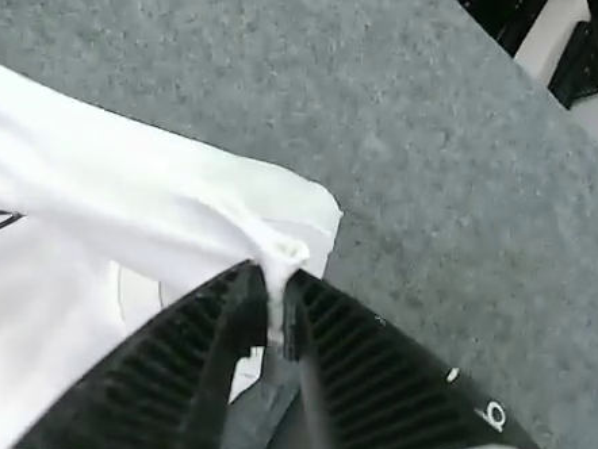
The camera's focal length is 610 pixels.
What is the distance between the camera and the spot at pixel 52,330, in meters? roughly 0.248 meters
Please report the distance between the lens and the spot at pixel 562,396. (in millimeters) roughly 369 millimeters
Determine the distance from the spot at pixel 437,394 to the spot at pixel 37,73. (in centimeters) roughly 25.0 centimeters
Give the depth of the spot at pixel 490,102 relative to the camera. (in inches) roughly 14.2 inches
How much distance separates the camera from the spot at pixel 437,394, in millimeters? roughly 92 millimeters
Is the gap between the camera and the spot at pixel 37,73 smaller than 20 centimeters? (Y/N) N
